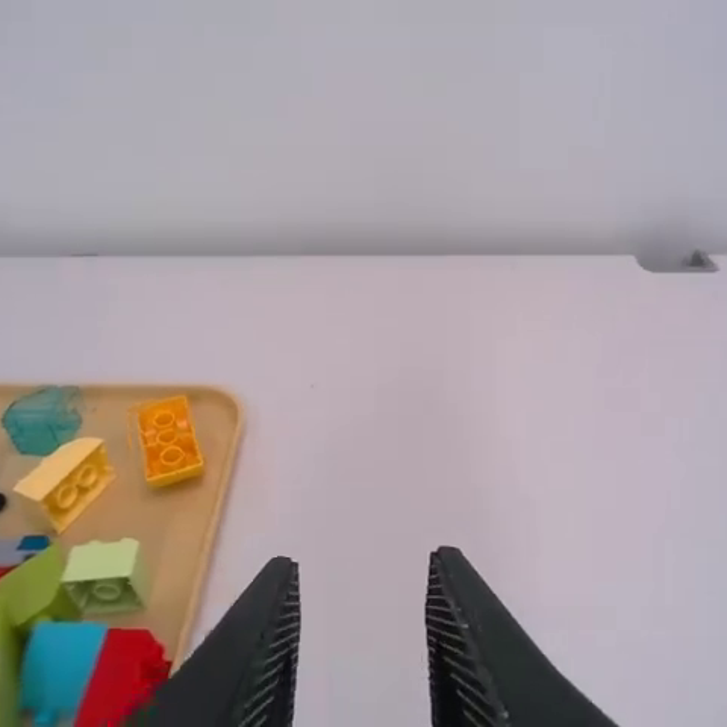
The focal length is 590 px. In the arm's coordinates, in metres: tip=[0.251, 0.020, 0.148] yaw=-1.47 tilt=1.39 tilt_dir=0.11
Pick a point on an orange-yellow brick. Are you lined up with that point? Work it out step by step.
Orange-yellow brick: at (170, 439)
Where the gripper would land if lowered vertically: below the image
Offset right in the image ≈ -0.120 m
Offset up in the image ≈ 0.201 m
Image right, in the arm's axes = (cos(yaw), sin(yaw)) = (cos(-1.47), sin(-1.47)) = (0.101, -0.995)
Image up, in the arm's axes = (-sin(yaw), cos(yaw)) = (0.995, 0.101)
Move = offset right × image right + offset up × image up = -0.120 × (0.101, -0.995) + 0.201 × (0.995, 0.101) = (0.188, 0.140) m
New position = tip + move = (0.251, 0.020) + (0.188, 0.140) = (0.439, 0.160) m
Distance to move = √(0.188² + 0.140²) = 0.234 m
Lined up (within 0.02 m)? 0.234 ≥ 0.02, so no
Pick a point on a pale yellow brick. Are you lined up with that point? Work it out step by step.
Pale yellow brick: at (67, 482)
Where the gripper would land if lowered vertically: below the image
Offset right in the image ≈ -0.169 m
Offset up in the image ≈ 0.167 m
Image right, in the arm's axes = (cos(yaw), sin(yaw)) = (cos(-1.47), sin(-1.47)) = (0.101, -0.995)
Image up, in the arm's axes = (-sin(yaw), cos(yaw)) = (0.995, 0.101)
Move = offset right × image right + offset up × image up = -0.169 × (0.101, -0.995) + 0.167 × (0.995, 0.101) = (0.149, 0.185) m
New position = tip + move = (0.251, 0.020) + (0.149, 0.185) = (0.400, 0.205) m
Distance to move = √(0.149² + 0.185²) = 0.238 m
Lined up (within 0.02 m)? 0.238 ≥ 0.02, so no
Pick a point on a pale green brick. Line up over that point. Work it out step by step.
Pale green brick: at (105, 573)
Where the gripper would land if lowered vertically: below the image
Offset right in the image ≈ -0.125 m
Offset up in the image ≈ 0.106 m
Image right, in the arm's axes = (cos(yaw), sin(yaw)) = (cos(-1.47), sin(-1.47)) = (0.101, -0.995)
Image up, in the arm's axes = (-sin(yaw), cos(yaw)) = (0.995, 0.101)
Move = offset right × image right + offset up × image up = -0.125 × (0.101, -0.995) + 0.106 × (0.995, 0.101) = (0.093, 0.135) m
New position = tip + move = (0.251, 0.020) + (0.093, 0.135) = (0.344, 0.155) m
Distance to move = √(0.093² + 0.135²) = 0.164 m
Lined up already (within 0.02 m)? 0.164 ≥ 0.02, so no
